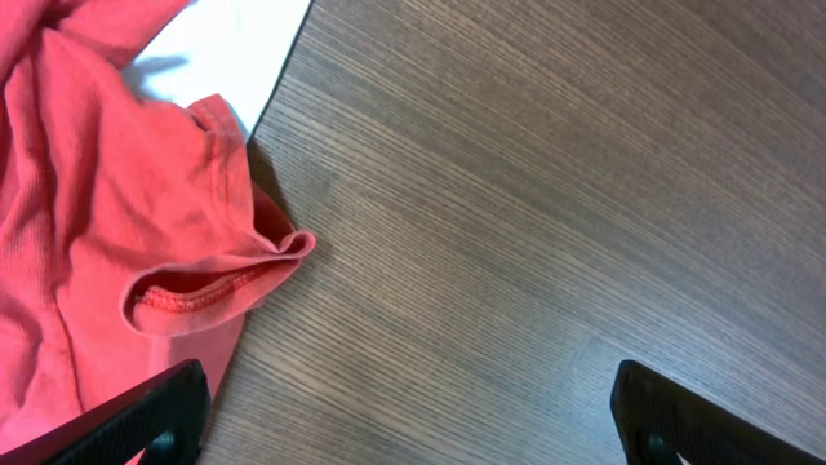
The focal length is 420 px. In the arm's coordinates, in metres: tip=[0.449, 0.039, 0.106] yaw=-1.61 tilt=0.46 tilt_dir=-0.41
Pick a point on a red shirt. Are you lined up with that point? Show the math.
Red shirt: at (150, 243)
Where the gripper would land: (370, 293)
Error right in the image ≈ -0.096 m
Error up in the image ≈ 0.025 m
Image right, in the arm's axes = (cos(yaw), sin(yaw)) = (cos(-1.61), sin(-1.61)) = (-0.039, -0.999)
Image up, in the arm's axes = (-sin(yaw), cos(yaw)) = (0.999, -0.039)
Move = error right · image right + error up · image up = -0.096 · (-0.039, -0.999) + 0.025 · (0.999, -0.039) = (0.029, 0.095) m
Target = tip + move = (0.449, 0.039) + (0.029, 0.095) = (0.478, 0.134) m
Distance to move = √(0.029² + 0.095²) = 0.099 m
Lined up (within 0.02 m)? 0.099 ≥ 0.02, so no
